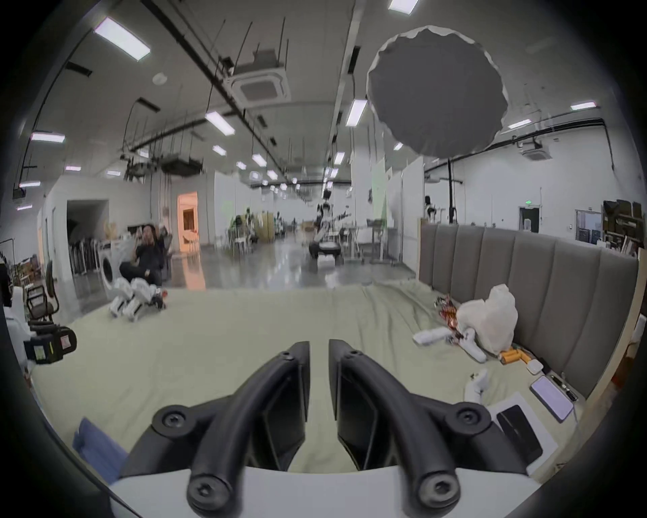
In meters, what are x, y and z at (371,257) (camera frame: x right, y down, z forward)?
(1.068, -0.040, 4.247)

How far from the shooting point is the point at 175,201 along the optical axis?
5.65m

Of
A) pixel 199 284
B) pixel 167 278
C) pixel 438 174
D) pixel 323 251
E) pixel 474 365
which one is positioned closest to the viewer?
pixel 474 365

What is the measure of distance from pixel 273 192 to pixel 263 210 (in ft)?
2.70

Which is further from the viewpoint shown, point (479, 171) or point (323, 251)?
point (479, 171)

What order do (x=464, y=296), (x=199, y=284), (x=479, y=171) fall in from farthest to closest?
1. (x=479, y=171)
2. (x=199, y=284)
3. (x=464, y=296)

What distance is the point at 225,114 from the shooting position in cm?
336.0

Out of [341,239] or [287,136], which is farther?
[287,136]

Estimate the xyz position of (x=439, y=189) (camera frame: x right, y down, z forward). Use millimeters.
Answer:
(5100, -3094, 7107)

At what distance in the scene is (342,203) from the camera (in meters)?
7.04

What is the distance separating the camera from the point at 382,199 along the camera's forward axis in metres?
3.71

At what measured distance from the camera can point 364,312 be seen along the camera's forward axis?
0.75 meters

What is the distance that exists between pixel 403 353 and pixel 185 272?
4.56 meters

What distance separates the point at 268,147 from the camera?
21.432 ft

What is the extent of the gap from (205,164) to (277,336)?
312.95 inches

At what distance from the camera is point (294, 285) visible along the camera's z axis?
2689 millimetres

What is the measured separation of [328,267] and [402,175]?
2.21m

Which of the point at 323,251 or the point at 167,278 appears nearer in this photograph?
the point at 167,278

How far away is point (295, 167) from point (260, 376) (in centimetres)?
829.2

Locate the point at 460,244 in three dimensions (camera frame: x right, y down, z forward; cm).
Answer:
(59.6, -6.6, 69.7)

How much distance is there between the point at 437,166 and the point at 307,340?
9.22 m

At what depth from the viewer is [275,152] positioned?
6.94 m

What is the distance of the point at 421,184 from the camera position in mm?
2368
